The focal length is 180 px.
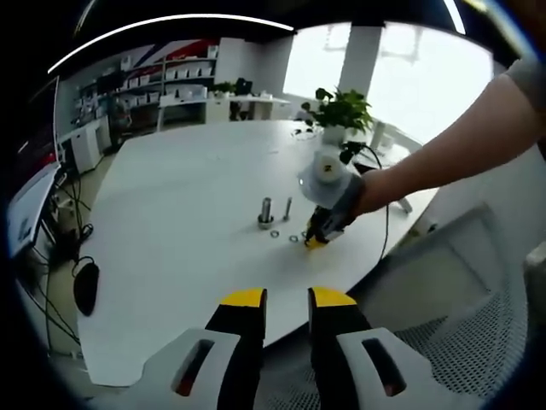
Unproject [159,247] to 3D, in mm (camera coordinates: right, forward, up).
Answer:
(-250, 291, -76)

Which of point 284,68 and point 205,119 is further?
point 284,68

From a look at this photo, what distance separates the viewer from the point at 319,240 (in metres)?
0.322

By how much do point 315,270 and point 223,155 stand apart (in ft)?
1.760

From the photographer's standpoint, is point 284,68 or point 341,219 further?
point 284,68

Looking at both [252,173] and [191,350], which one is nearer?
[191,350]

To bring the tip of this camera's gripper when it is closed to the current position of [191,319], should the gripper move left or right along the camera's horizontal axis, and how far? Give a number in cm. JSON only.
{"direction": "left", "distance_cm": 13.8}

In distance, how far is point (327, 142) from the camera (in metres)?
1.010

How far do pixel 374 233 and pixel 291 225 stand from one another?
0.732 ft

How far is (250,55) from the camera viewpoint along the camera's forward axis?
3876 mm

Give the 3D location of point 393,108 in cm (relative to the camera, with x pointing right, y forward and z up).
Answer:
(161.6, 202.1, 149.7)

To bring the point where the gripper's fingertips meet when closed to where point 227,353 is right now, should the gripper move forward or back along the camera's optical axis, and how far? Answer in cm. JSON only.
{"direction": "back", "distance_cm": 7.6}

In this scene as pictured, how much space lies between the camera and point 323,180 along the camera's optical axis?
0.720 ft

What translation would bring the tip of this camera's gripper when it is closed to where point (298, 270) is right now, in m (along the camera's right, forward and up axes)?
(0.027, 0.192, -0.061)

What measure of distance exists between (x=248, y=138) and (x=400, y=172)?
2.513ft

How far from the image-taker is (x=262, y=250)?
1.110 ft

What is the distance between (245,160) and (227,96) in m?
3.029

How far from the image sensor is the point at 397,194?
226mm

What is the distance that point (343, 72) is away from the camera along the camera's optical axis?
2420 millimetres

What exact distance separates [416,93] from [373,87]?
734mm

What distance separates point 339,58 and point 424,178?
3.651 metres

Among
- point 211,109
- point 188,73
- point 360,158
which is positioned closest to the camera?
point 360,158

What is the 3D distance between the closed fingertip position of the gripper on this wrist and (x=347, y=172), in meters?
0.165

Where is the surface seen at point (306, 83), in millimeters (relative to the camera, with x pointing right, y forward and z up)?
(479, 3258, 2754)

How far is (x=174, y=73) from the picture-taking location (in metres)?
3.141

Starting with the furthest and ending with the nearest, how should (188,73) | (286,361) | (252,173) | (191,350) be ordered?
(188,73), (252,173), (286,361), (191,350)

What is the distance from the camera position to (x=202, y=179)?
0.495m
